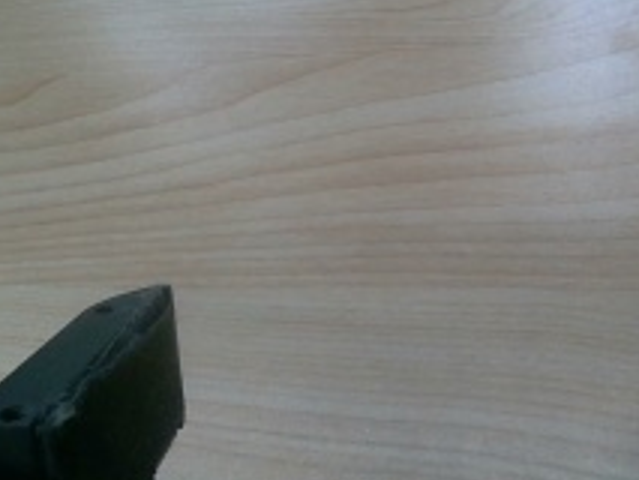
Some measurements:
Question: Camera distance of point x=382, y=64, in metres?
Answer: 0.190m.

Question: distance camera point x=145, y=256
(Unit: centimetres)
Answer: 16.4cm.

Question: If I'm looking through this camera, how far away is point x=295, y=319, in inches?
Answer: 5.5in.

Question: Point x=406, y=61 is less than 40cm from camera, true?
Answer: Yes.

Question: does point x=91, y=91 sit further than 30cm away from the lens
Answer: No.

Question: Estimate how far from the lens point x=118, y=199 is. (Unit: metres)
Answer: 0.181m.

